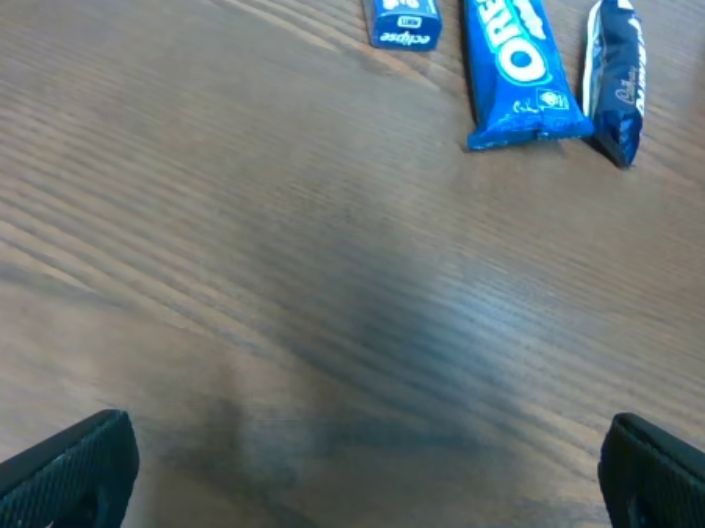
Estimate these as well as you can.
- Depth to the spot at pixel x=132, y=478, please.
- 9.8 centimeters
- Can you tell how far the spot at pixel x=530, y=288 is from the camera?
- 22.9 centimeters
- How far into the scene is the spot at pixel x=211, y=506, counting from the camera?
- 16.6 centimeters
